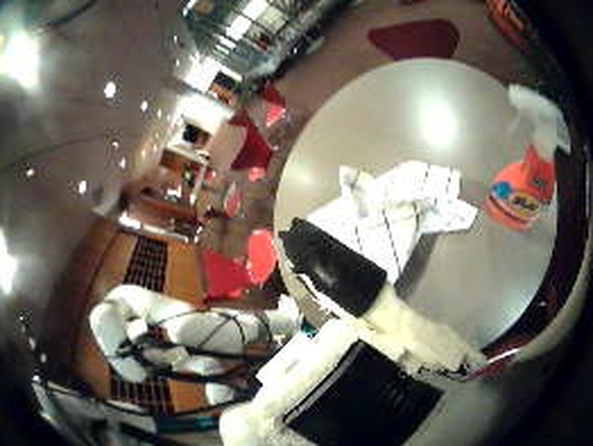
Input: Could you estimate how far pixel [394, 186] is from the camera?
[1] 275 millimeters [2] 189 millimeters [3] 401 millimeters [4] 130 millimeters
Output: [3] 401 millimeters
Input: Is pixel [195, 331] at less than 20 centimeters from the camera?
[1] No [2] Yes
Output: [1] No
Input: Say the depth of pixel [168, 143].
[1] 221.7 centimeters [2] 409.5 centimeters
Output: [2] 409.5 centimeters
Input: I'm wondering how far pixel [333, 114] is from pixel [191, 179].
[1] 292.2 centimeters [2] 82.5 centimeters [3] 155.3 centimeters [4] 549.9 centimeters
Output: [4] 549.9 centimeters
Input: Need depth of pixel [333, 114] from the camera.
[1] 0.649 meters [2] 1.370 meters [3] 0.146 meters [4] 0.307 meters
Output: [1] 0.649 meters
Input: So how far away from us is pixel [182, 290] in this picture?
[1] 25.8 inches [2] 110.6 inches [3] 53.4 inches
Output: [2] 110.6 inches
